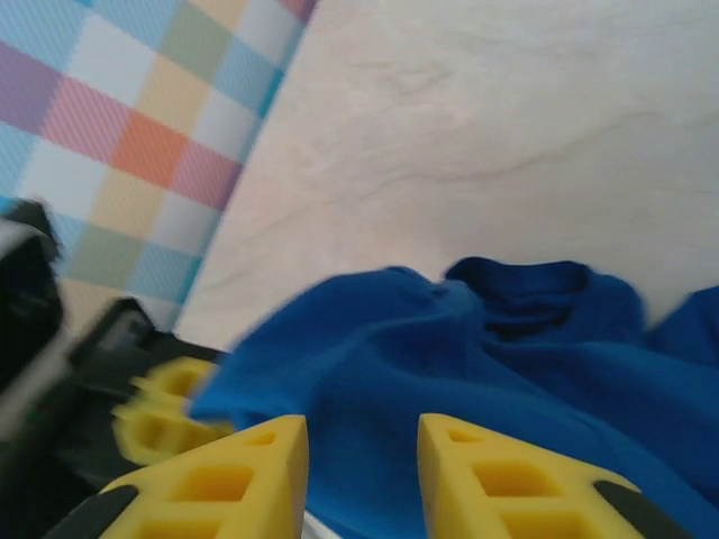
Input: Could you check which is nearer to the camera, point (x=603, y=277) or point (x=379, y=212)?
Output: point (x=603, y=277)
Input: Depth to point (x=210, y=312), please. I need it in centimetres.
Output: 64.0
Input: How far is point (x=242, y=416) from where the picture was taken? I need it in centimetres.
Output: 12.1
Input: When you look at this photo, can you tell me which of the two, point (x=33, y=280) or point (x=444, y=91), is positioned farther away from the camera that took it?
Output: point (x=444, y=91)
